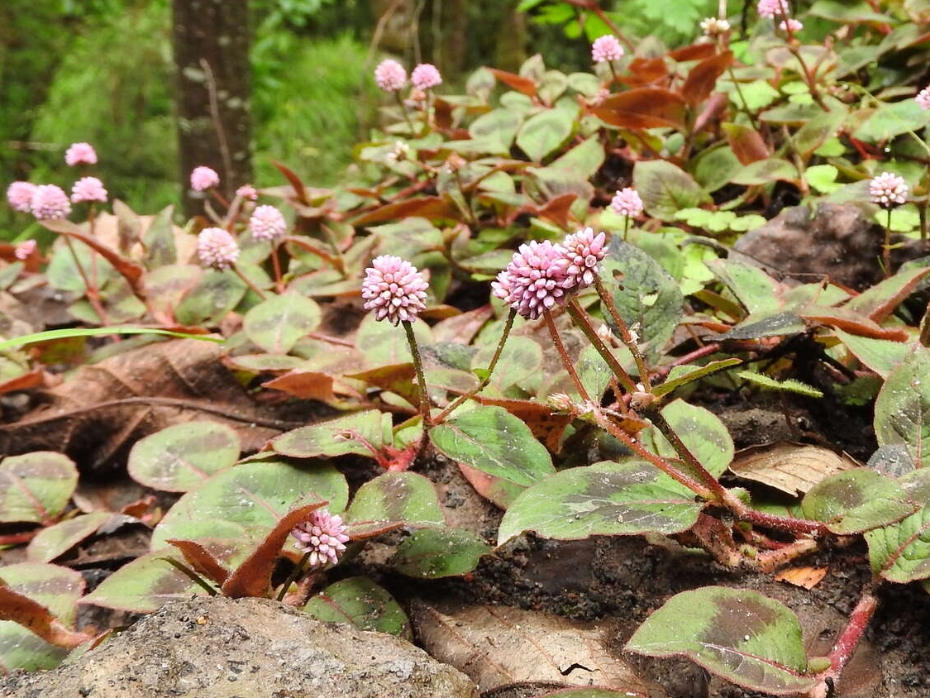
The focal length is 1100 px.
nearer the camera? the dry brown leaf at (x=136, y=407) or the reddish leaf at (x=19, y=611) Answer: the reddish leaf
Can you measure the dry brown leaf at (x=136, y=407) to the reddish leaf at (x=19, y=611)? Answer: approx. 9 cm
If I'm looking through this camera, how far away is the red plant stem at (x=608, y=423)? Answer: approx. 22 cm
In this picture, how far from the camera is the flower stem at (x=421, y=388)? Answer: approx. 23 cm
